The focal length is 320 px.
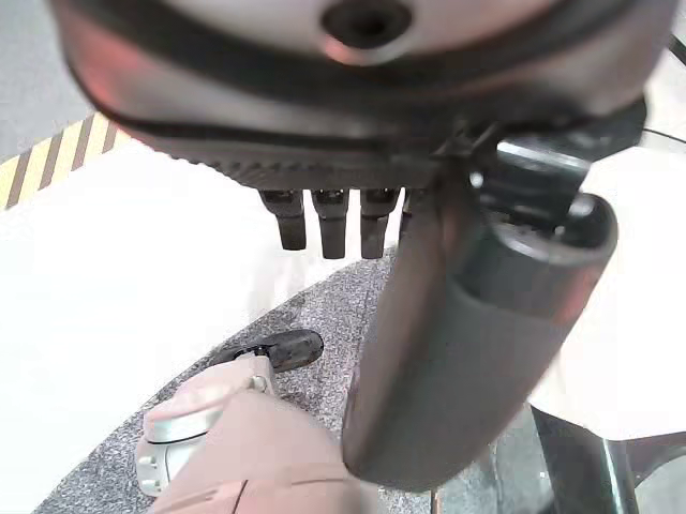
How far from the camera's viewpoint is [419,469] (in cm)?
8.5

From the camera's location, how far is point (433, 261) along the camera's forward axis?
56mm

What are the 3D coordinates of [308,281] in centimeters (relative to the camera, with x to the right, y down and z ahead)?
(-10.1, 1.8, 65.1)

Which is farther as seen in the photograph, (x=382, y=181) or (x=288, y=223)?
(x=288, y=223)

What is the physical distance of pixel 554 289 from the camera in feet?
0.165

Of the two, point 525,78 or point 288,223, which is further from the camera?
point 288,223

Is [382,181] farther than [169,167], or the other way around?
[169,167]

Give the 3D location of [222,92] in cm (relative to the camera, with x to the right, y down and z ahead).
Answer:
(-2.0, -2.7, 4.8)

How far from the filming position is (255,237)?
2.110 feet

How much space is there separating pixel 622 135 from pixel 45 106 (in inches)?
39.13

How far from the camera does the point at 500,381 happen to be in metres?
0.060

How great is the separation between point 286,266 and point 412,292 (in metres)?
0.604

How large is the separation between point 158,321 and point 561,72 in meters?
0.680

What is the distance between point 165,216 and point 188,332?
0.227 metres

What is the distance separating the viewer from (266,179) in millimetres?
71

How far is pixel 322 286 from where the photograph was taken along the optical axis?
2.150 feet

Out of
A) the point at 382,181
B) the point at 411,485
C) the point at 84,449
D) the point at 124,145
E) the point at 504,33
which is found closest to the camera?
the point at 504,33

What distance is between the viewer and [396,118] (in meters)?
0.051

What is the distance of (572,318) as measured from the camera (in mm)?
54

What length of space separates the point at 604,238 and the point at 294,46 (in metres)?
0.055

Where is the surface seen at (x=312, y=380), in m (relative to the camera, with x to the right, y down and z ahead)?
(-0.087, 0.208, 0.618)

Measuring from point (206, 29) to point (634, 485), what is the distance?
1.479ft

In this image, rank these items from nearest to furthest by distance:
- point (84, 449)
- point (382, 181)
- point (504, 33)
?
1. point (504, 33)
2. point (382, 181)
3. point (84, 449)
